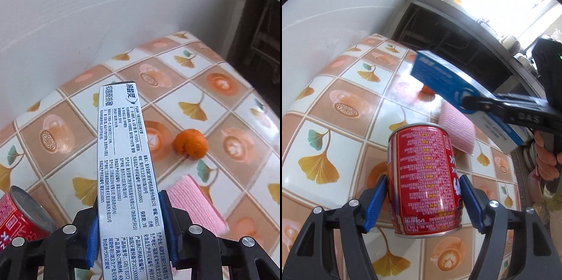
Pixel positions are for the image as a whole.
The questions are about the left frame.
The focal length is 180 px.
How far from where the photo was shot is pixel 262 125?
0.848ft

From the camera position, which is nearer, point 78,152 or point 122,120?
point 122,120

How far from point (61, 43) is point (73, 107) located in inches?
5.09

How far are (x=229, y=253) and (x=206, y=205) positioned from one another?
12.1 centimetres

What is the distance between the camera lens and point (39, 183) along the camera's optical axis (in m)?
0.202

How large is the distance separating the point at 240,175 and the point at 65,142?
0.817ft

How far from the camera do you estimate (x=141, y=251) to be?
73mm

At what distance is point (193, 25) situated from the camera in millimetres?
498

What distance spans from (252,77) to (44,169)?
4.506 feet

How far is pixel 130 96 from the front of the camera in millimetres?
144

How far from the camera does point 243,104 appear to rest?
282 mm

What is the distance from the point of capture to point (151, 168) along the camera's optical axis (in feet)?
0.333

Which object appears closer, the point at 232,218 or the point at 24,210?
the point at 24,210

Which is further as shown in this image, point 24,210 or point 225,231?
point 225,231

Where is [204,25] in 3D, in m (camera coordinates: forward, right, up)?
(0.542, 0.244, 0.441)

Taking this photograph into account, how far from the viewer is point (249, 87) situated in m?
0.310

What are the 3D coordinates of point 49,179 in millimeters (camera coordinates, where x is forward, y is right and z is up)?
(206, -119, -51)

